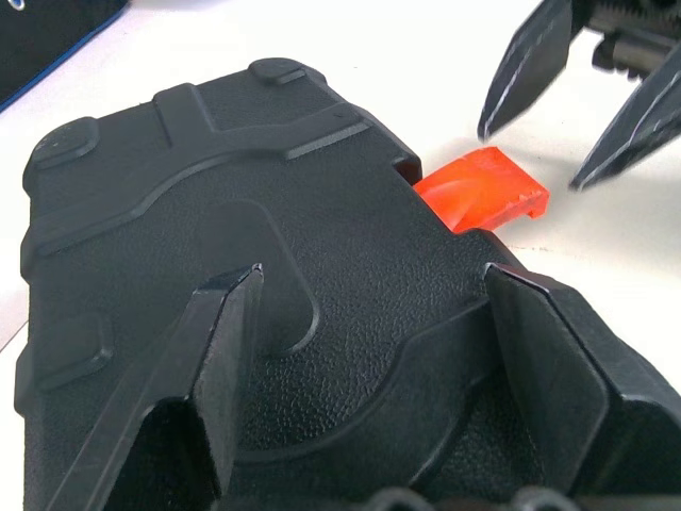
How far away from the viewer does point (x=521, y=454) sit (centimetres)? approximately 8.5 centimetres
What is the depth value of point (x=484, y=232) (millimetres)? approximately 120 millimetres
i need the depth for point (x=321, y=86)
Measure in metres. approximately 0.182 metres
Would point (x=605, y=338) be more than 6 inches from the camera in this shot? no
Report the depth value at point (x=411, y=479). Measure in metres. approximately 0.083 metres
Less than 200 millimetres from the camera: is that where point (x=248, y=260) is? yes
